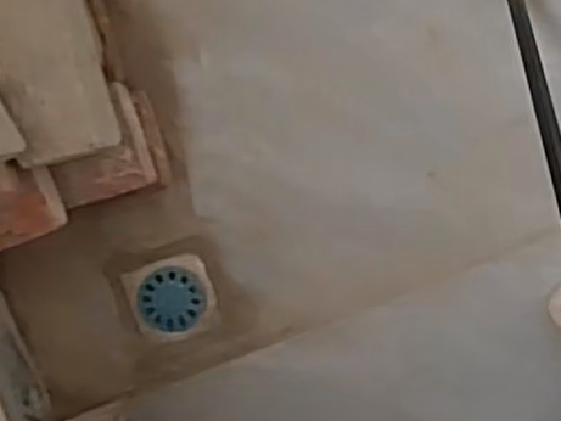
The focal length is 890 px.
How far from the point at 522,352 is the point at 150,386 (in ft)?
1.397

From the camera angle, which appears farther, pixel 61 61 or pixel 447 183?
pixel 447 183

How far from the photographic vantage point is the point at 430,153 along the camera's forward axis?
1.000 metres

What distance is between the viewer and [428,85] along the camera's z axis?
3.231 ft

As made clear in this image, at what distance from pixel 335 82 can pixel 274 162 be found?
11.6 cm

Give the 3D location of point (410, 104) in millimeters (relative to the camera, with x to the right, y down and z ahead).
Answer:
(147, -120, 994)

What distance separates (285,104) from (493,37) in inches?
9.74

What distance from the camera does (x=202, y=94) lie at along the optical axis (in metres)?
1.029

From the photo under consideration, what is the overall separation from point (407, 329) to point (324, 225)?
0.156 m

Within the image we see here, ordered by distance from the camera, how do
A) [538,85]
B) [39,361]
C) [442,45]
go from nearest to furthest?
[538,85], [442,45], [39,361]

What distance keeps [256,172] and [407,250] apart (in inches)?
7.70

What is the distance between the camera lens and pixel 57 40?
855mm

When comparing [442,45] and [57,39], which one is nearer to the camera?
[57,39]

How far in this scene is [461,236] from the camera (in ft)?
3.314

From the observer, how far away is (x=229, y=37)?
3.317 ft

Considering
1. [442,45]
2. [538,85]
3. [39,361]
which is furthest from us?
[39,361]

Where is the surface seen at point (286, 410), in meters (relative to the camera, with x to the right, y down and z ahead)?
(0.010, 0.231, 1.067)

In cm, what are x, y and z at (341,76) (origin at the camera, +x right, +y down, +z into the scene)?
(6.9, -15.2, 100.4)

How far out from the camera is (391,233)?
1031mm

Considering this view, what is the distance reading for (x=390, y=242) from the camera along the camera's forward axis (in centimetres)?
103.2

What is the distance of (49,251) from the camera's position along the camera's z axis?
1.059 m

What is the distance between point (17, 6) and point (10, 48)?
0.127 feet
